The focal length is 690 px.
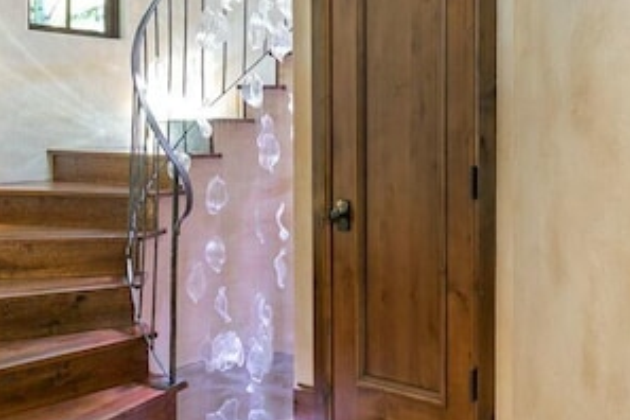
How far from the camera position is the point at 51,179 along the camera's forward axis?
4802 millimetres

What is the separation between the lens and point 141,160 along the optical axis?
3.92m

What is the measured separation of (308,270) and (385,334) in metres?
0.48

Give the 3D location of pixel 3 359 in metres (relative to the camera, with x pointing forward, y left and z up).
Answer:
(2.95, 1.20, -0.57)

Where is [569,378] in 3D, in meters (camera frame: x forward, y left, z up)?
(2.05, -0.77, -0.50)

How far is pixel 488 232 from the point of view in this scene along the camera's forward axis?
2553mm

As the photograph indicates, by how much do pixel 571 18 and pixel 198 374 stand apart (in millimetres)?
3613

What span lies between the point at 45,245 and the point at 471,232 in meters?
2.10

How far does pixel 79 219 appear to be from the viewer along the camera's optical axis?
12.9 feet

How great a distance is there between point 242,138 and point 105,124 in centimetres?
100

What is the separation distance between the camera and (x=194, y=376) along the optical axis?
15.6 feet

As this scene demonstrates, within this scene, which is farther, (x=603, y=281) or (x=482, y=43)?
(x=482, y=43)

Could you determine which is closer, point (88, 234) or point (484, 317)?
point (484, 317)

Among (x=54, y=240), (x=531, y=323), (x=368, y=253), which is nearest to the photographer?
(x=531, y=323)

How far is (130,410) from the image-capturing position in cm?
302

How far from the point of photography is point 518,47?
7.72 ft

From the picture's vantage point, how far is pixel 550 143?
2120mm

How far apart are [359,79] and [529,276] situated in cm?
111

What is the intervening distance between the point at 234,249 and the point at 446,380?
2575mm

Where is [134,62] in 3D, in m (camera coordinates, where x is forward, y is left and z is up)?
(3.85, 0.96, 0.81)

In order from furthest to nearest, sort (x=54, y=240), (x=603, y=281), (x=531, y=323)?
(x=54, y=240)
(x=531, y=323)
(x=603, y=281)

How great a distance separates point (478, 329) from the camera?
2.63m

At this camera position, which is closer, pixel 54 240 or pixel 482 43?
pixel 482 43
